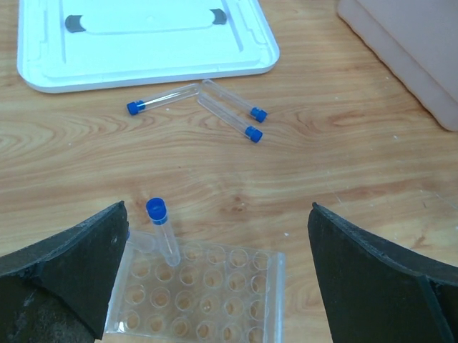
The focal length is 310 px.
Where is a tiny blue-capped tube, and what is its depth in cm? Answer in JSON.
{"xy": [152, 101], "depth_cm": 34.2}
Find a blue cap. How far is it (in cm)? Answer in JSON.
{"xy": [252, 132], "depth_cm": 33.3}
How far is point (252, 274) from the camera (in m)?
0.28
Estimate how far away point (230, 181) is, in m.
0.32
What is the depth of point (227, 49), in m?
0.39
